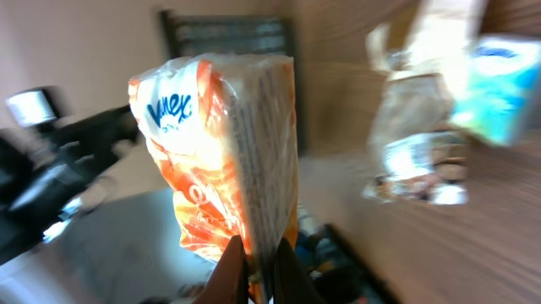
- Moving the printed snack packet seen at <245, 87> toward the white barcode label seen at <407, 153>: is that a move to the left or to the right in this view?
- Right
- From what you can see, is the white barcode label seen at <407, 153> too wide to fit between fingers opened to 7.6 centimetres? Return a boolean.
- False
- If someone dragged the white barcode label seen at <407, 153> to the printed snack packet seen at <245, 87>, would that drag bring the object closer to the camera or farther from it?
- Closer
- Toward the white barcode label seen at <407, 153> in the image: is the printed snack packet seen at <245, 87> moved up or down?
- Down
